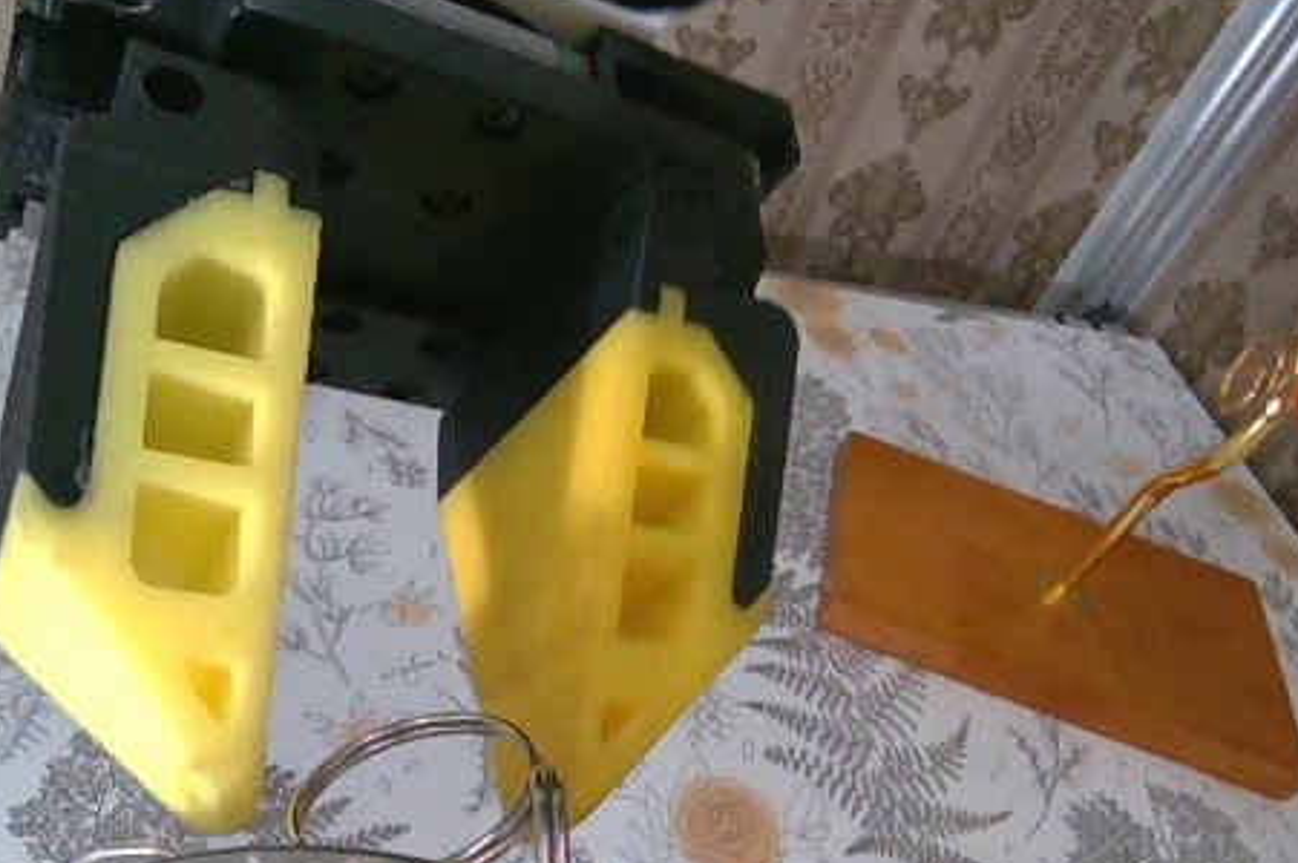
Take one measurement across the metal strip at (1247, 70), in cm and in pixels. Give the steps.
True size: about 5.9 cm
Edge pixels: (1212, 46), (1294, 103)
Size in pixels = sqrt((1294 - 1212)^2 + (103 - 46)^2) = 100 px
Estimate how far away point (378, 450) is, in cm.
48.6
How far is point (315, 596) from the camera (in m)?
0.423
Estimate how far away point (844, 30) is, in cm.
64.3
